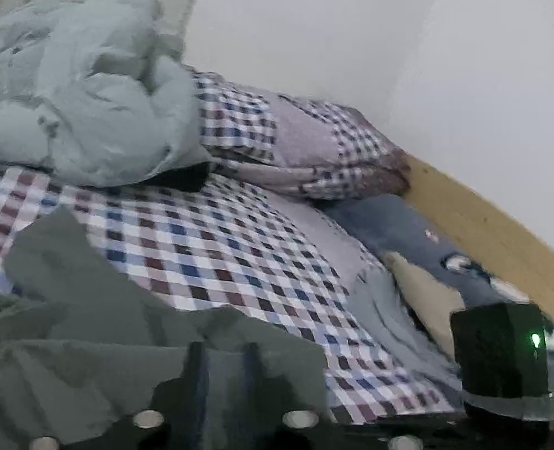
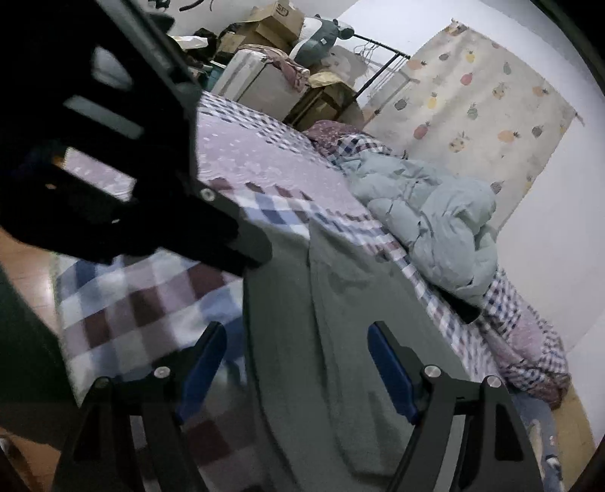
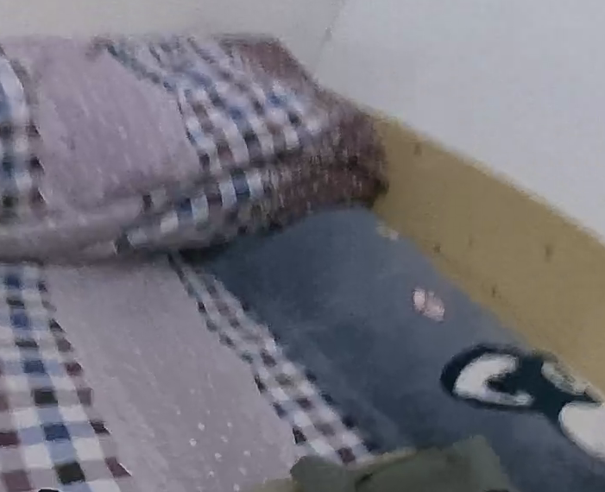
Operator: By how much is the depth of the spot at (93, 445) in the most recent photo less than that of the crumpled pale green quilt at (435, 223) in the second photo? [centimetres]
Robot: 9.5
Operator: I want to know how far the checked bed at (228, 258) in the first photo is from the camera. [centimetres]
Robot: 50.4
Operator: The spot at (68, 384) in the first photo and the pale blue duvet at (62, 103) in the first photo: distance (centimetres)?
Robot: 45.1
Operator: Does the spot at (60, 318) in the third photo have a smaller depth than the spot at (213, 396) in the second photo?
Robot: No
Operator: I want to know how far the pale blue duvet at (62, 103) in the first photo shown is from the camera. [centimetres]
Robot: 42.2
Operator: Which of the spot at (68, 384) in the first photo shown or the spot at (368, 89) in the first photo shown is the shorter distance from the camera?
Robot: spot at (68, 384) in the first photo shown
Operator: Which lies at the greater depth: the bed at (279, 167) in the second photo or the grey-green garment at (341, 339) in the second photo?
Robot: bed
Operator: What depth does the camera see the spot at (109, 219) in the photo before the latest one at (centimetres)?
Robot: 7.3
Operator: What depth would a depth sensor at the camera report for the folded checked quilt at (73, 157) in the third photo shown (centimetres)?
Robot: 64.9
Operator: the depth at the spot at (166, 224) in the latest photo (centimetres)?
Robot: 77.4
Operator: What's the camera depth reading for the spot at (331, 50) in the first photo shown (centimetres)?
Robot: 139.6
